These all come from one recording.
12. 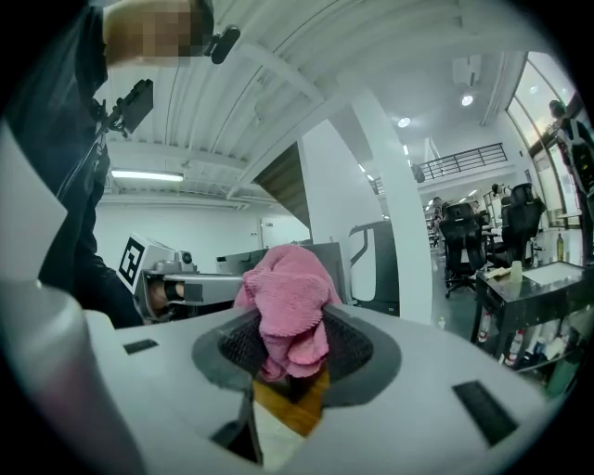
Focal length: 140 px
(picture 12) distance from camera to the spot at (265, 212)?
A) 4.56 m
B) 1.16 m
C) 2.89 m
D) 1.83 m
A) 4.56 m
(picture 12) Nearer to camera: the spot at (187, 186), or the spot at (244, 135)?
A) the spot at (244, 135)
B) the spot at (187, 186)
A) the spot at (244, 135)
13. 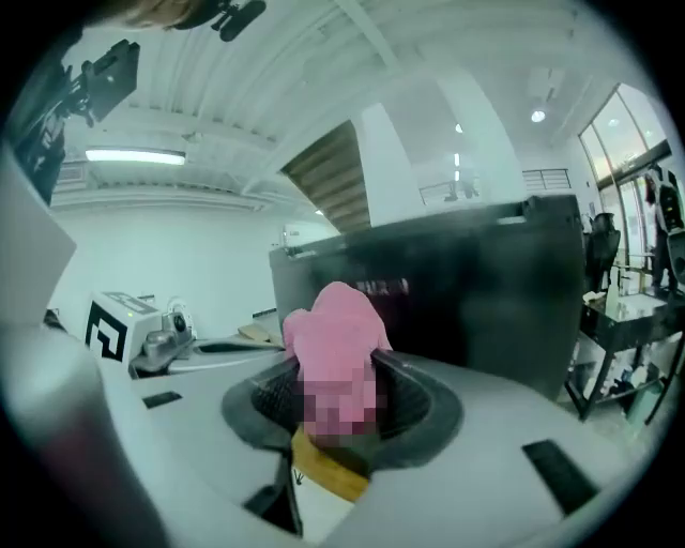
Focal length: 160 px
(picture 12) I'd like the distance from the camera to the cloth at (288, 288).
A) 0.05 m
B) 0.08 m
B) 0.08 m
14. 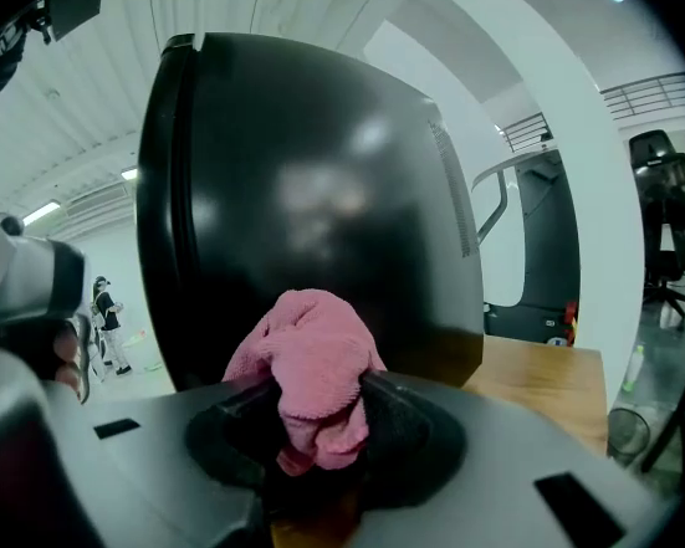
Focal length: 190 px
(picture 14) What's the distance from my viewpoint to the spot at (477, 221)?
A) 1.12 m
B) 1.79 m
A) 1.12 m
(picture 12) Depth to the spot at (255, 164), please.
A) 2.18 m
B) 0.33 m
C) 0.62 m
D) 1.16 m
A) 2.18 m
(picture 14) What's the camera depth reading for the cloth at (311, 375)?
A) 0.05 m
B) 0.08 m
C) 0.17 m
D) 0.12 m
B) 0.08 m
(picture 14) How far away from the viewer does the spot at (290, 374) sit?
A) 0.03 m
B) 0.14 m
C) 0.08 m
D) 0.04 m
C) 0.08 m
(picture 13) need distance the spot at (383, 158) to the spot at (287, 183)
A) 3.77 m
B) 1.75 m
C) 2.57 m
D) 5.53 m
B) 1.75 m
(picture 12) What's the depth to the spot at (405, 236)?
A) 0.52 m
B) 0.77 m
B) 0.77 m
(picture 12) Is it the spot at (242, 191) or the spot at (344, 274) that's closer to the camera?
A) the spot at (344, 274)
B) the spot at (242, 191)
A) the spot at (344, 274)
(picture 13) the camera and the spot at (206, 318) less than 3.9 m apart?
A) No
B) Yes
B) Yes
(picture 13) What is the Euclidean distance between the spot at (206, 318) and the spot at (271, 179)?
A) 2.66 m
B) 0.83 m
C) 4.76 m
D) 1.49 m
A) 2.66 m
